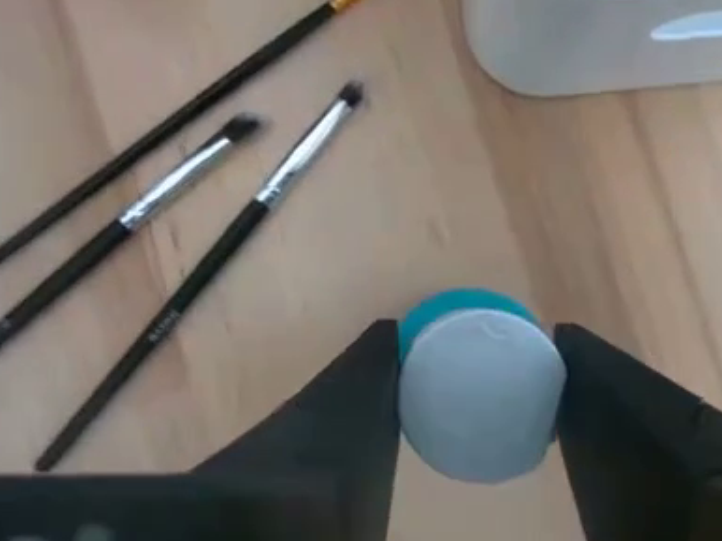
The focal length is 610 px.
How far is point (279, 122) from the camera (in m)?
0.191
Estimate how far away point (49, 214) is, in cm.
18.5
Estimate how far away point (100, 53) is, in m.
0.188
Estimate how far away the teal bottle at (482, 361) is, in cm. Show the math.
Actual size: about 3.2 cm
Edge pixels: (482, 289), (482, 482)
Size in the image = 482 - 289 = 193 px
Distance = focal length * actual size / size in the image = 610 * 3.2 / 193 = 10.1 cm
